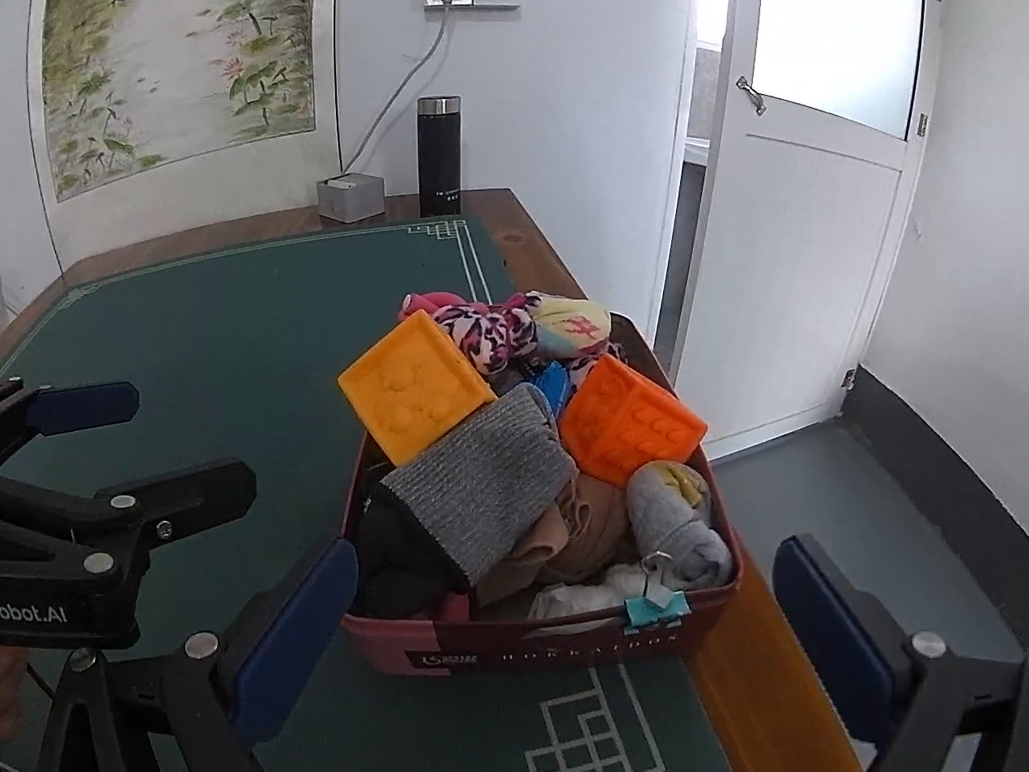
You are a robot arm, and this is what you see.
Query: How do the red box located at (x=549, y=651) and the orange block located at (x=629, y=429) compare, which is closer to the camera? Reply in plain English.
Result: Comparing how far the red box located at (x=549, y=651) and the orange block located at (x=629, y=429) are from the camera, the nearer is the red box.
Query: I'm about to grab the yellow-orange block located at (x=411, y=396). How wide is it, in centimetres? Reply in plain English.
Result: The estimated width of the yellow-orange block located at (x=411, y=396) is 5.7 cm.
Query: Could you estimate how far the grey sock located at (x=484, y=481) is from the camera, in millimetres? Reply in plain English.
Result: Along the camera's viewing axis, the grey sock located at (x=484, y=481) is 206 mm out.
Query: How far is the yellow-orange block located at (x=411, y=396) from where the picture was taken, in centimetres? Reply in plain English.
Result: Along the camera's viewing axis, the yellow-orange block located at (x=411, y=396) is 21.9 cm out.
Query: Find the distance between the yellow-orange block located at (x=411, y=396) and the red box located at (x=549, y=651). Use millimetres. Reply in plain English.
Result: From the yellow-orange block located at (x=411, y=396) to the red box located at (x=549, y=651) it is 128 mm.
